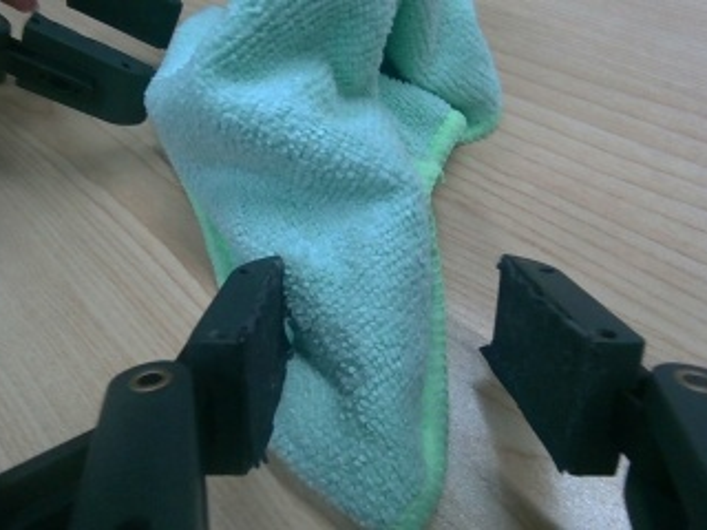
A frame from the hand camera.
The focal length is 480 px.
Prompt: How far away from the viewer does the cloth located at (x=325, y=221) sit?
Response: 10.4 centimeters

Prompt: Would you say the point at (x=56, y=418) or the point at (x=504, y=195) is farther from the camera?
Response: The point at (x=504, y=195)

Prompt: Which has the lower depth value, the point at (x=197, y=133) or the point at (x=177, y=217)?
Response: The point at (x=197, y=133)

Prompt: What distance is there between the point at (x=177, y=217) and the cloth located at (x=325, y=221)?
Response: 7.6 centimeters

